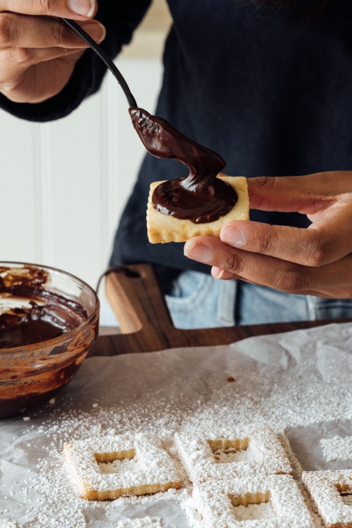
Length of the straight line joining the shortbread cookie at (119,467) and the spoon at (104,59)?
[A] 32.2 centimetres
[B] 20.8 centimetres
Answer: B
